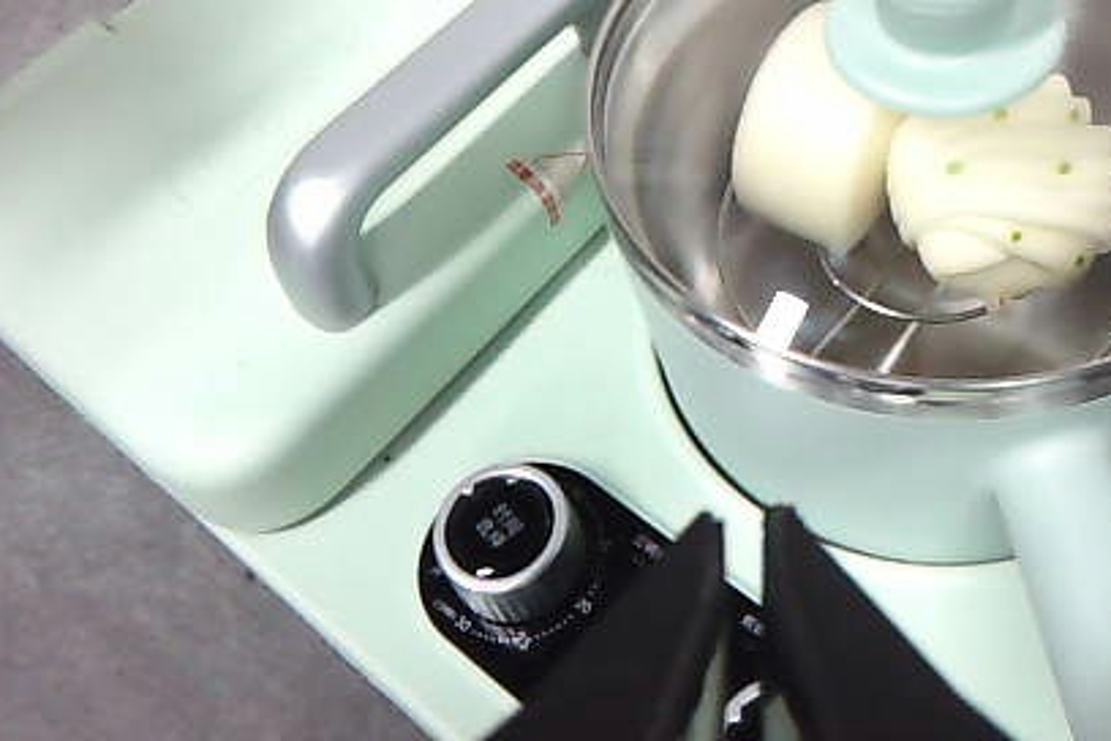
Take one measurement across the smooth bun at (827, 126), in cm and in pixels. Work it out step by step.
Physical size ≈ 3.7 cm
Endpoints: (745, 106), (890, 143)
Apparent size = √((890 − 745)² + (143 − 106)²) = 150 px
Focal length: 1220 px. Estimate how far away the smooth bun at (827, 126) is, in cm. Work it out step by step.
Depth = focal length × physical size ÷ apparent size = 1220 × 3.7 ÷ 150 = 30.1 cm
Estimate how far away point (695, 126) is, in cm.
29.9
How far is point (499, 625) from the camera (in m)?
0.298
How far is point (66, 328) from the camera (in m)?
0.322
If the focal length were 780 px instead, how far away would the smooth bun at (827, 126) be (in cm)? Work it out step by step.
Depth = focal length × physical size ÷ apparent size = 780 × 3.7 ÷ 150 = 19.2 cm
